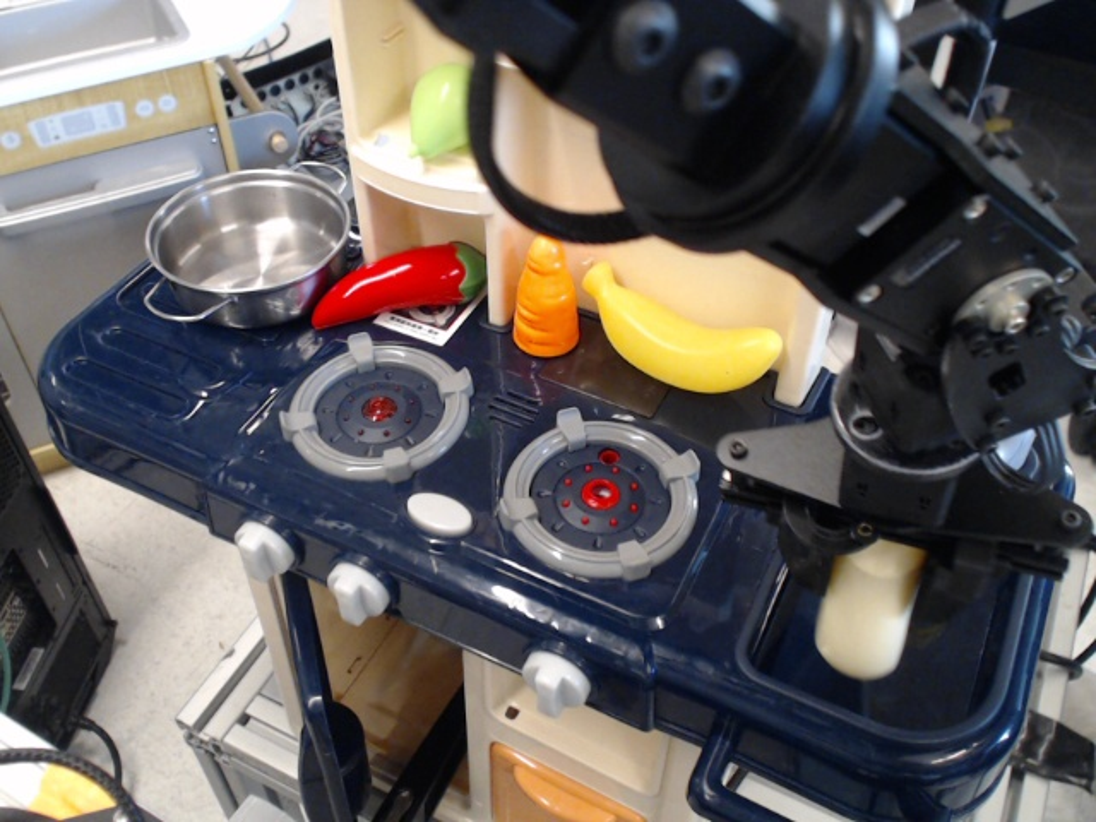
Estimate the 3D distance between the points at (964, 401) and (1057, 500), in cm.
9.1
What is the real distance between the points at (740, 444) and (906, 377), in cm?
8.8
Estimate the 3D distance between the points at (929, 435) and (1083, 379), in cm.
3.5
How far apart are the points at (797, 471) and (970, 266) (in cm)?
12.7
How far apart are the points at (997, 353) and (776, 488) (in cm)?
12.4
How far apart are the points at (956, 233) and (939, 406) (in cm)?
6.6
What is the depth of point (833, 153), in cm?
14.0
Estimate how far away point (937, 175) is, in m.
0.18
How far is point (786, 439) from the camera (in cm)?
31.1
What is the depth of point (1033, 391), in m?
0.23
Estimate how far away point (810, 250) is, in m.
0.18
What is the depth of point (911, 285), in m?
0.19
